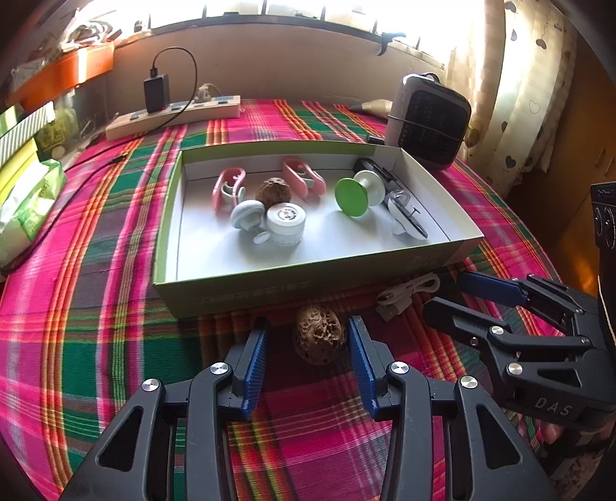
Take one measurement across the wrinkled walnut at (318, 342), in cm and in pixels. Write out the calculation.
True span: about 2.9 cm
Endpoints: (314, 365), (325, 308)
Span in the image = sqrt((325 - 314)^2 + (365 - 308)^2) = 58 px
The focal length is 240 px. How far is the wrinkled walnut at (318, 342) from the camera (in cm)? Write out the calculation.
Distance = focal length * true span / span in the image = 240 * 2.9 / 58 = 12.0 cm
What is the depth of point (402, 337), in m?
0.14
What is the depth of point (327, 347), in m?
0.11
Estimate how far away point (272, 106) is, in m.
0.39
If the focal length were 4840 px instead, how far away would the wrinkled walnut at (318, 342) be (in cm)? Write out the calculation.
Distance = focal length * true span / span in the image = 4840 * 2.9 / 58 = 242.0 cm
